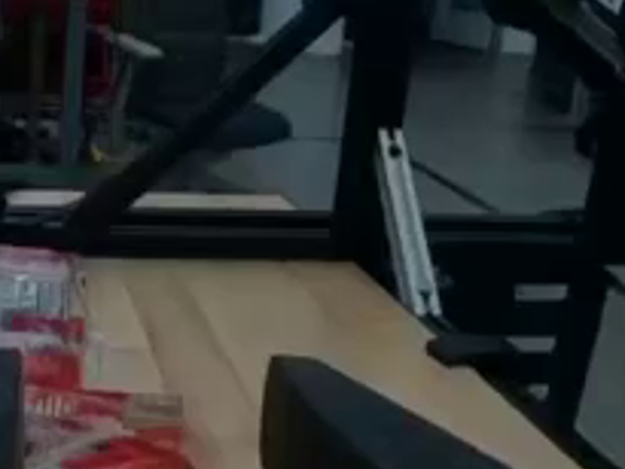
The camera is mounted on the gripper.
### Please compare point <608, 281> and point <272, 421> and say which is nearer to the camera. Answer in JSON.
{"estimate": "point <272, 421>"}

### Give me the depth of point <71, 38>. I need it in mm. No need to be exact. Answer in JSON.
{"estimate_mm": 2945}

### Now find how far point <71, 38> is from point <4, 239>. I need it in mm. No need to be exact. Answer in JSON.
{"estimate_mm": 2355}

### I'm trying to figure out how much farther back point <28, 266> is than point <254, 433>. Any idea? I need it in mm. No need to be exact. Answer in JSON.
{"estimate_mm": 141}

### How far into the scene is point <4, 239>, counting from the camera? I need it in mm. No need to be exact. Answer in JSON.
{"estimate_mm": 725}

